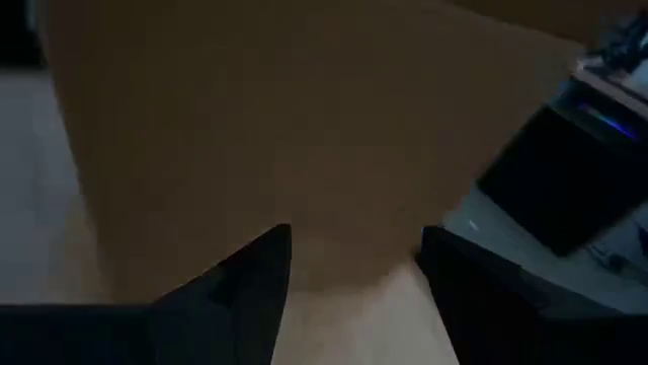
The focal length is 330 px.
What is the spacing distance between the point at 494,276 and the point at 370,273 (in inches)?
10.88

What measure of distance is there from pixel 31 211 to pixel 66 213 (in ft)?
0.086

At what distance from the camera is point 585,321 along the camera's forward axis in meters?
0.048

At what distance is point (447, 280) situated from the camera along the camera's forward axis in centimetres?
8.8

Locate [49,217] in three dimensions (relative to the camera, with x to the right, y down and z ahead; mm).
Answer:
(-260, 31, 304)

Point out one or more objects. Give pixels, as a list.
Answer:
- open cardboard box (303,121)

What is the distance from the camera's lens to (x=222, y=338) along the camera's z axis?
54mm

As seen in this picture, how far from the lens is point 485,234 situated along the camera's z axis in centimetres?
53.3

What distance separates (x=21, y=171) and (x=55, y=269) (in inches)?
4.76

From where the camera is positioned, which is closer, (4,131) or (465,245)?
(465,245)

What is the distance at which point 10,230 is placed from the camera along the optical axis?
0.935 ft

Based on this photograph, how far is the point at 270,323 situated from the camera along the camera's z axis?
0.082 metres

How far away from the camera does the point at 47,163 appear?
0.338 m

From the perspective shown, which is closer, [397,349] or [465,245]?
[465,245]

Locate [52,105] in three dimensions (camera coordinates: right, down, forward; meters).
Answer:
(-0.335, -0.095, 0.396)

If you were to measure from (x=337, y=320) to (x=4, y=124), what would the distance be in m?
0.415

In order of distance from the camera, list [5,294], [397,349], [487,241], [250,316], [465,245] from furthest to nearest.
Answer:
[487,241], [397,349], [5,294], [465,245], [250,316]

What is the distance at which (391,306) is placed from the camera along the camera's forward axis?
366mm
